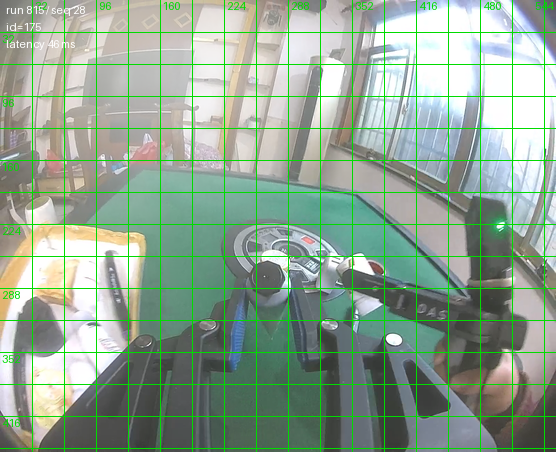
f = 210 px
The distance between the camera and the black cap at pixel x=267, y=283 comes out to 0.1 m.
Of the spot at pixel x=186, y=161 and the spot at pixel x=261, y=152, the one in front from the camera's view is the spot at pixel x=186, y=161.
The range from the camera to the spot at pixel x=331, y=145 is 2.0 m.
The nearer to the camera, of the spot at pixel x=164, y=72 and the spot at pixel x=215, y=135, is the spot at pixel x=164, y=72.
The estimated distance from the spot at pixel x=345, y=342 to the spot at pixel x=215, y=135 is 2.3 m.
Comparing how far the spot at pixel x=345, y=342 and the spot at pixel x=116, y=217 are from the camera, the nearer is the spot at pixel x=345, y=342.
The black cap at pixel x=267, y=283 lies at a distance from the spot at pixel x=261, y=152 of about 2.3 m.
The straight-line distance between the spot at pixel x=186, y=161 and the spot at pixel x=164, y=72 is 1.0 m.
